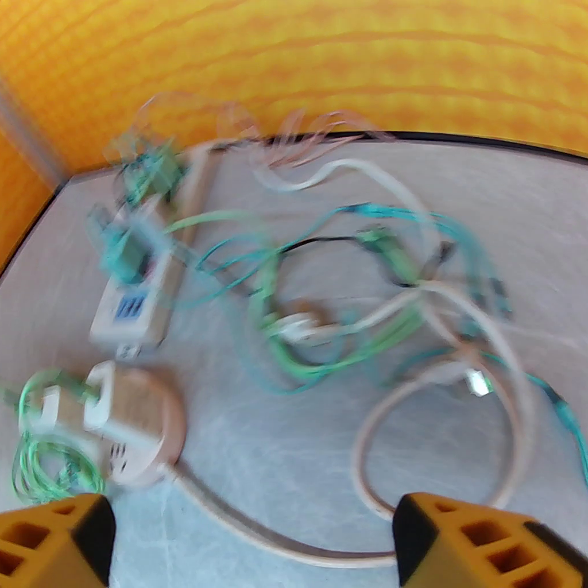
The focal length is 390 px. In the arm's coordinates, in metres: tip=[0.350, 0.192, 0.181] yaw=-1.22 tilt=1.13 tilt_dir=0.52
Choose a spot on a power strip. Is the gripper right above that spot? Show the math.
Power strip: pixel (132, 313)
Where the gripper would land: (331, 529)
Gap right in the image ≈ -0.165 m
Gap up in the image ≈ 0.200 m
Image right, in the arm's axes = (cos(yaw), sin(yaw)) = (cos(-1.22), sin(-1.22)) = (0.344, -0.939)
Image up, in the arm's axes = (-sin(yaw), cos(yaw)) = (0.939, 0.344)
Move = gap right × image right + gap up × image up = -0.165 × (0.344, -0.939) + 0.200 × (0.939, 0.344) = (0.131, 0.224) m
Goal = tip + move = (0.350, 0.192) + (0.131, 0.224) = (0.481, 0.416) m
Length of the move = √(0.131² + 0.224²) = 0.259 m
Lined up (within 0.02 m)? 0.259 ≥ 0.02, so no
